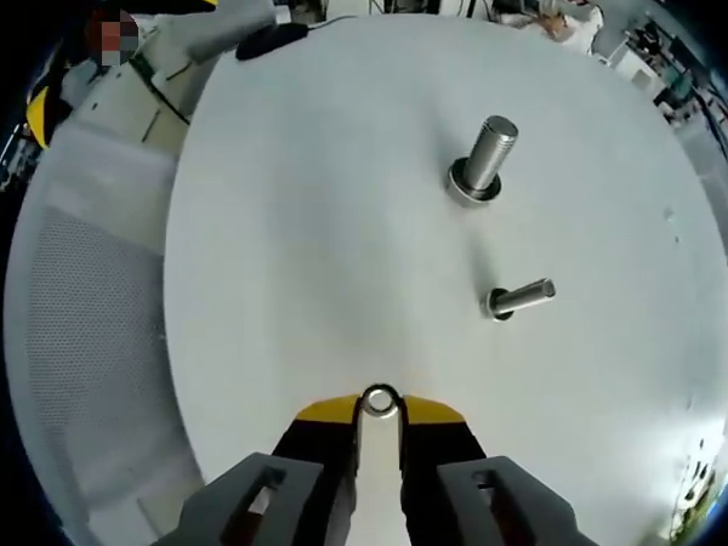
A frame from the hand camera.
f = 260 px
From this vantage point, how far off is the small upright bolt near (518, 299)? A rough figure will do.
It's roughly 11 cm from the lens.

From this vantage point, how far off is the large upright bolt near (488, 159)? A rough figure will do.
It's roughly 12 cm from the lens.

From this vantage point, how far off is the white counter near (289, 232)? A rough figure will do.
It's roughly 17 cm from the lens.

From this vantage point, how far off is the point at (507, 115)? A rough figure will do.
It's roughly 19 cm from the lens.

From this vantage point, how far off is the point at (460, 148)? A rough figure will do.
It's roughly 18 cm from the lens.

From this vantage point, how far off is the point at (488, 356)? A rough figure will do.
It's roughly 14 cm from the lens.

